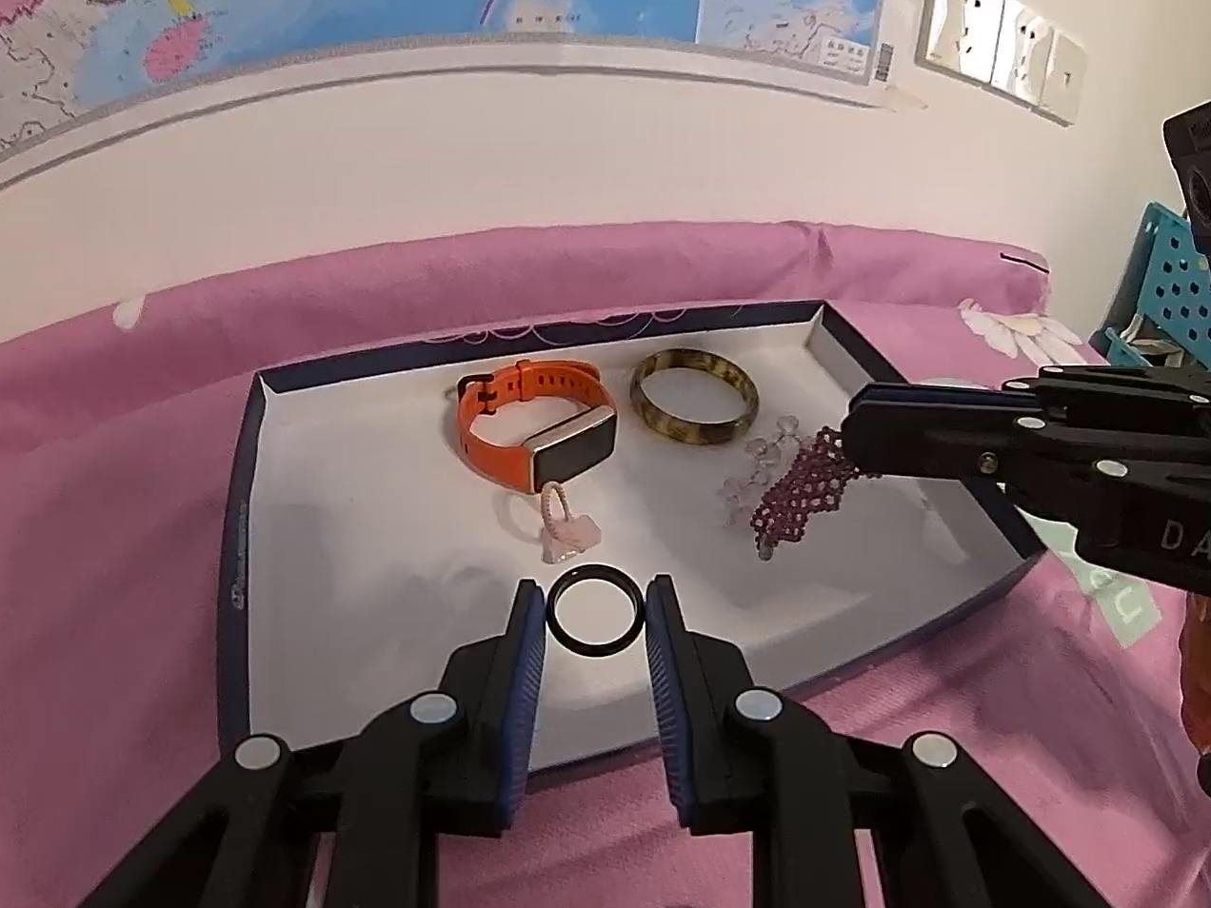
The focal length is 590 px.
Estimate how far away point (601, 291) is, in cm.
33.5
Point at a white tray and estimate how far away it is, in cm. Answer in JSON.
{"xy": [371, 553], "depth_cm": 20.2}
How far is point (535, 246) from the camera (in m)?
0.313
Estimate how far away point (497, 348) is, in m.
0.263
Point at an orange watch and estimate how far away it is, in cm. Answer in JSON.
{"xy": [572, 445], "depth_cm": 22.4}
